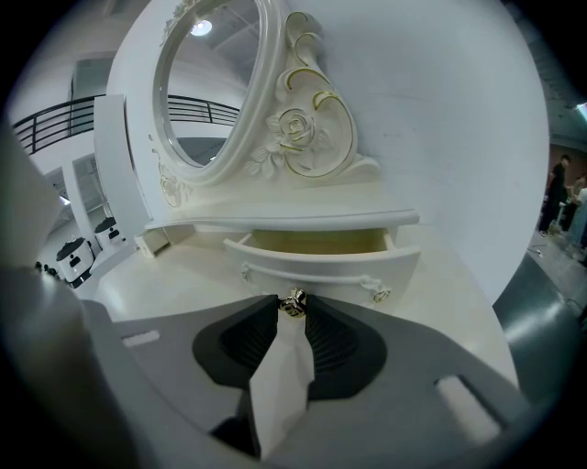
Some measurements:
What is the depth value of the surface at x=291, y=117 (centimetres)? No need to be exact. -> About 18 centimetres.
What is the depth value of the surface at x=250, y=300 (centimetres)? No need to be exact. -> About 9 centimetres.
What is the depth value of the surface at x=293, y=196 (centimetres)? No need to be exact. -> About 23 centimetres.
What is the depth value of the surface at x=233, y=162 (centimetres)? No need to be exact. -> About 25 centimetres.
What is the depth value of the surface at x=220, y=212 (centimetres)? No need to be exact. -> About 21 centimetres.
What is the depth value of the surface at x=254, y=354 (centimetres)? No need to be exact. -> About 7 centimetres.
